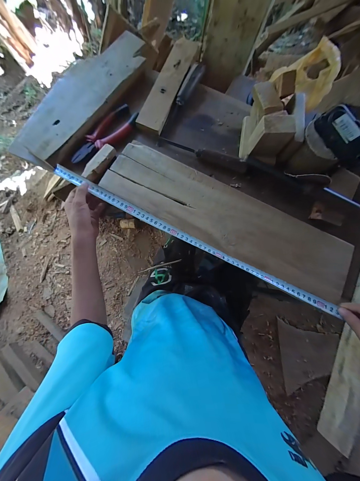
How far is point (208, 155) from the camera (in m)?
0.388
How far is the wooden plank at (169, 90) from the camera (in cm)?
42.2
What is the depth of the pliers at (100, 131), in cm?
39.5
